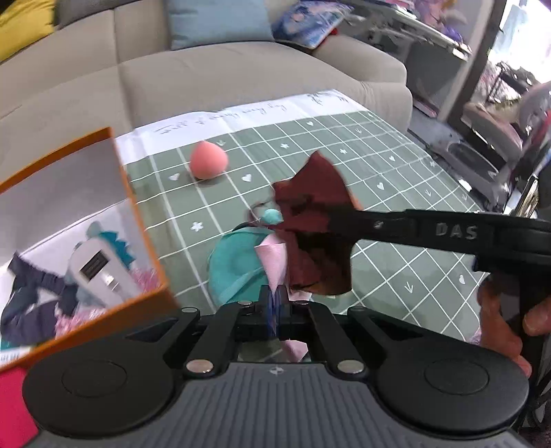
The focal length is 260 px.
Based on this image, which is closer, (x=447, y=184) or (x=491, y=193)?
(x=447, y=184)

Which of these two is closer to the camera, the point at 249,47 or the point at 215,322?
the point at 215,322

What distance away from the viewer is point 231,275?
23.5 cm

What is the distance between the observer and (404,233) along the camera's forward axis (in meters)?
0.120

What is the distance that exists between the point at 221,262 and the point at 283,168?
7.95 inches

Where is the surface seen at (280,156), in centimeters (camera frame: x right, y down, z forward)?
(0.8, -11.9, 40.2)

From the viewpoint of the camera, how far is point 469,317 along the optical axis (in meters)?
0.264

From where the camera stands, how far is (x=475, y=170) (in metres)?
1.107

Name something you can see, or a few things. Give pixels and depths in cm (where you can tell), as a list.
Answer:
- dark blue cloth (31, 303)
- orange box (138, 220): 16.1 cm
- pale pink cloth (274, 262)
- dark red-brown cloth (317, 234)
- green grid mat (379, 165): 42.7 cm
- pink egg-shaped sponge (208, 160): 31.6 cm

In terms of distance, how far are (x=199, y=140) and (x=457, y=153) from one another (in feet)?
4.816

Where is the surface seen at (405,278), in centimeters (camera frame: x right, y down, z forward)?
(16.4, 6.0, 29.3)

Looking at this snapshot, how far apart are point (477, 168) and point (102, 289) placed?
168.4 cm

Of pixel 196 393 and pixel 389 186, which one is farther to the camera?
pixel 389 186

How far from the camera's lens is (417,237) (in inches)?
4.38

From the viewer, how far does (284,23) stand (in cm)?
85.2

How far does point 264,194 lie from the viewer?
34.7cm

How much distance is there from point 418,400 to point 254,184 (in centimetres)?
33.6

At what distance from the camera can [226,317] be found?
91mm
